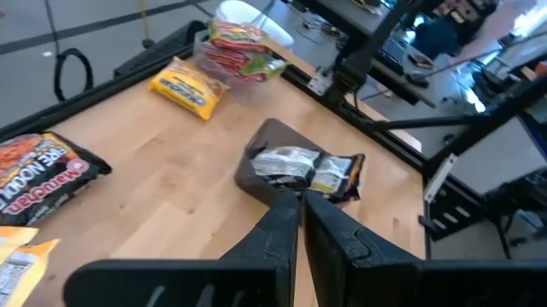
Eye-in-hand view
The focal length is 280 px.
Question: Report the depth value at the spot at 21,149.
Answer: About 35.2 centimetres.

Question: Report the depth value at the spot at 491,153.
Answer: About 239.5 centimetres.

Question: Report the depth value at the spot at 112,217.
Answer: About 38.4 centimetres.

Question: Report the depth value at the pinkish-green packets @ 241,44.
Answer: About 60.1 centimetres.

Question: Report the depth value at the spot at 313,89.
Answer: About 82.1 centimetres.

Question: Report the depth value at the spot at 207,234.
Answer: About 42.8 centimetres.

